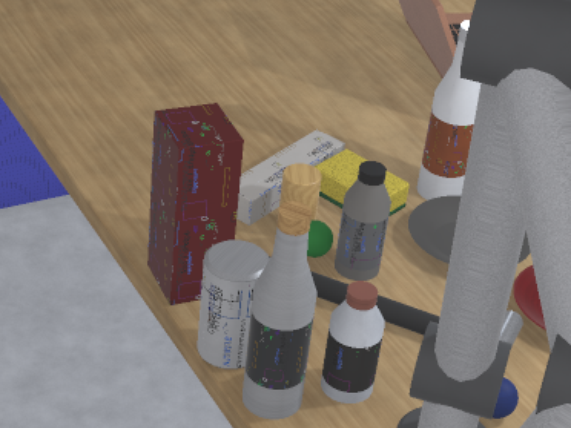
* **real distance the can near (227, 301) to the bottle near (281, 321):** 0.09 meters.
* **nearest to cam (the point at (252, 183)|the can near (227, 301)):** The can near (227, 301).
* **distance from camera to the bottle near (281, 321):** 1.23 meters.
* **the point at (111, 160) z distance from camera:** 1.65 meters.
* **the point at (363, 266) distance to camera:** 1.49 meters.
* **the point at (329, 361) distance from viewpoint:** 1.31 meters.
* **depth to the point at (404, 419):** 1.27 meters.
